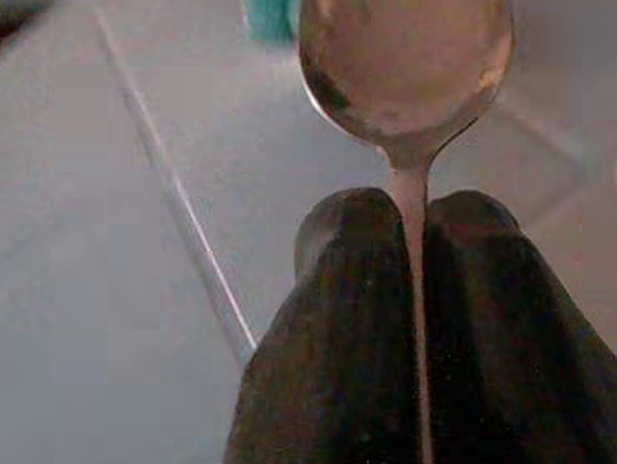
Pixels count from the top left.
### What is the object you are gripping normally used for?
It is normally used for eating, stirring or scooping food.

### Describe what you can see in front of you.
A shiny metal spoon is held upright between two dark gripper fingers, with its bowl at the top of the view. Behind it is a pale, greyish surface crossed by a thin bright line on the left. A blurry teal object is partly visible at the top edge.

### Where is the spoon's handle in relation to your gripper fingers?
The spoon's handle is between your two dark gripper fingers.

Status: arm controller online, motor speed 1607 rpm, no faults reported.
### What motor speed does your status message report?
The reported motor speed is 1607 rpm.

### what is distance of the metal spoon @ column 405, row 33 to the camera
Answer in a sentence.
The camera sees the metal spoon @ column 405, row 33 at a depth of 0.114 m.

